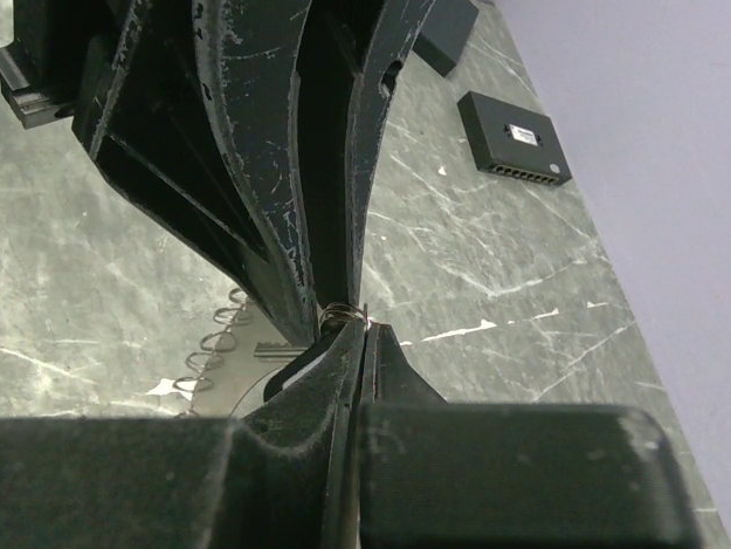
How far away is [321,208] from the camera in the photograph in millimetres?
143

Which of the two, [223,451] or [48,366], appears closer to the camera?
[223,451]

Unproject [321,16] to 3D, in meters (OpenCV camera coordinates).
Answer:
(-0.010, -0.056, 0.109)

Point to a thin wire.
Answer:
[214, 354]

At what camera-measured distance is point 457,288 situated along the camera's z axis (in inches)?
19.67

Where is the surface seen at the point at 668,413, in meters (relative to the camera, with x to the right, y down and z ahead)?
(0.380, 0.174, 0.614)

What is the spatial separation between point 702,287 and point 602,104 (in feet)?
0.914

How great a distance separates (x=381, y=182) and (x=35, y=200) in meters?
0.288

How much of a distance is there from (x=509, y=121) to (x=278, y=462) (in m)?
0.653

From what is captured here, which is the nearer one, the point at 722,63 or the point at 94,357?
the point at 94,357

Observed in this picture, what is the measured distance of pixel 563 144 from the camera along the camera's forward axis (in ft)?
2.413

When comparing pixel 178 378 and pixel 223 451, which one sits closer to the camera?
pixel 223 451

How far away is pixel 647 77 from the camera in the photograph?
63.4 centimetres

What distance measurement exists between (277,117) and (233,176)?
1.6 centimetres

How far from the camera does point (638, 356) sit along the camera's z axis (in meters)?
0.628

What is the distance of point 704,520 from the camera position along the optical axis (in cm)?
57.0

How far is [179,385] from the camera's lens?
1.083 feet

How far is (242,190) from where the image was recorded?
111 millimetres
